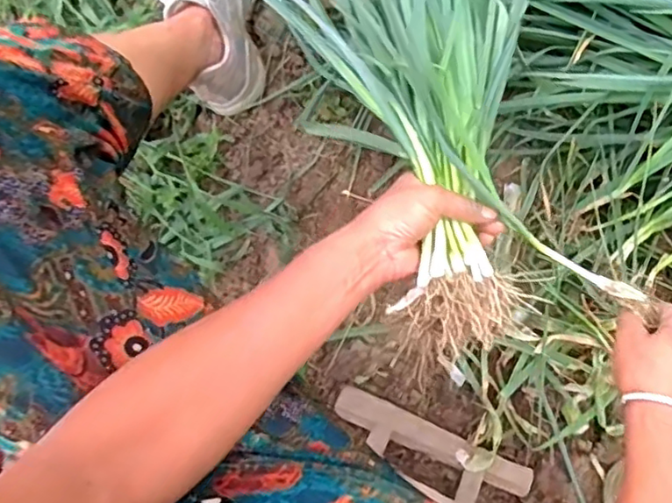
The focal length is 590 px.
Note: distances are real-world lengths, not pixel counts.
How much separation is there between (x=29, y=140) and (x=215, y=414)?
0.20 meters

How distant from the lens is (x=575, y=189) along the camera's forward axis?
660 millimetres

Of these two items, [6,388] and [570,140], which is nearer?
[6,388]

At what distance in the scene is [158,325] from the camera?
1.464 ft

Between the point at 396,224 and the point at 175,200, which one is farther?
the point at 175,200

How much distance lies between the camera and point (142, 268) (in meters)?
0.44

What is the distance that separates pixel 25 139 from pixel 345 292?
224 mm

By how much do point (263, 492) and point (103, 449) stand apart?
0.321 feet

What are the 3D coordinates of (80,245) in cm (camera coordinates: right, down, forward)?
(-15.4, -0.8, 41.3)

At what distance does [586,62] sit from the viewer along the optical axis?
0.61 metres

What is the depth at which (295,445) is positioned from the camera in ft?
1.54

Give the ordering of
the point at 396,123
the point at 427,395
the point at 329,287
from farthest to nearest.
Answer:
the point at 427,395 → the point at 396,123 → the point at 329,287

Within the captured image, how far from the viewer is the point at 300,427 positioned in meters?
0.48

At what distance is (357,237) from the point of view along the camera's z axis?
0.44m

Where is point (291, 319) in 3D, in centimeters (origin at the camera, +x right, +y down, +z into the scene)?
(-2.6, 4.3, 42.9)

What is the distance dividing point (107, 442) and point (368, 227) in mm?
201

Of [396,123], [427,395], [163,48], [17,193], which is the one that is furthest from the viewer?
[427,395]

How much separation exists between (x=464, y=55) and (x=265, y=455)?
0.34 m

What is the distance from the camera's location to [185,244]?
2.637ft

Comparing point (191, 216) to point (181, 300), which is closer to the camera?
point (181, 300)

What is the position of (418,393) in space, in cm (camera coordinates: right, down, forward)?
(10.3, 16.3, 72.7)

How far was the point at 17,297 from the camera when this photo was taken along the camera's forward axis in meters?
0.39

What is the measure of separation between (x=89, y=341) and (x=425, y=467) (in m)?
0.43
